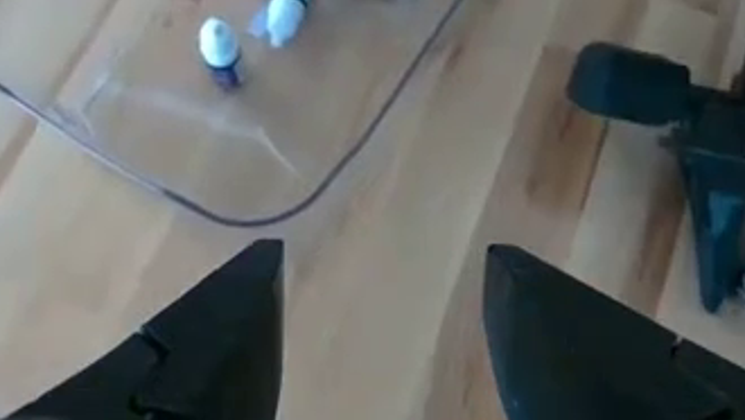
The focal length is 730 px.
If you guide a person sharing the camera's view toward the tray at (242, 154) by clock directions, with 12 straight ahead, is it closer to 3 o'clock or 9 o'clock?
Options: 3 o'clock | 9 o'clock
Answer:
9 o'clock
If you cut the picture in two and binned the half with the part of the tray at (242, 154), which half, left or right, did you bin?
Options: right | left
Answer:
left
